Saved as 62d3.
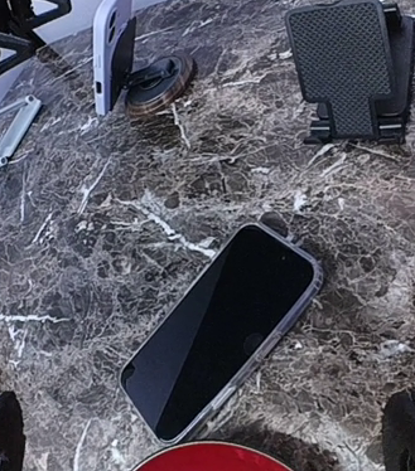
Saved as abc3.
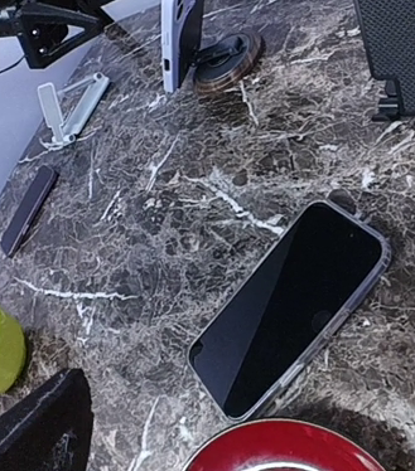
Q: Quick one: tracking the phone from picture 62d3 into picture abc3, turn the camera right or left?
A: right
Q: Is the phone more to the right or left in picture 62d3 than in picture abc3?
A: left
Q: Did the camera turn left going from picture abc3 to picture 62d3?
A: no
